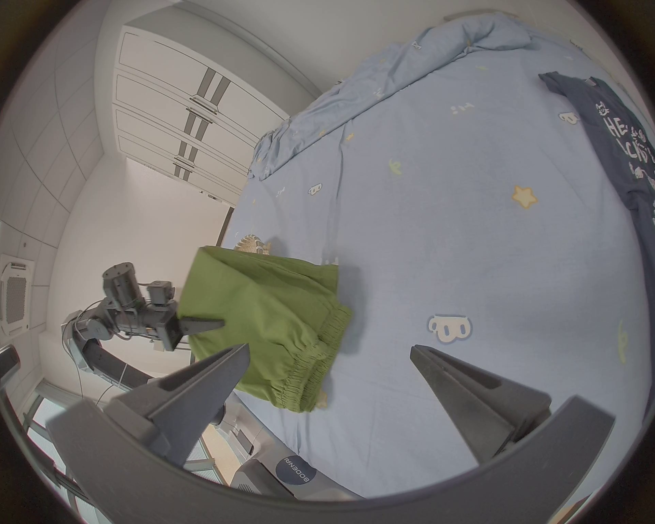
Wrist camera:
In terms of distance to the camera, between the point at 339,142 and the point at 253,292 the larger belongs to the point at 339,142.
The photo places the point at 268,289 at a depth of 235 millimeters.
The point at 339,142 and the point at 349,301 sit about 463 millimeters from each other.
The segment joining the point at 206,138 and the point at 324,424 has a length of 1909 millimeters.
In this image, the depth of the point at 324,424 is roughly 233 millimeters.
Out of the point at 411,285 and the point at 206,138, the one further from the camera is the point at 206,138.
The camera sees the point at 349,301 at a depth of 288 millimeters.
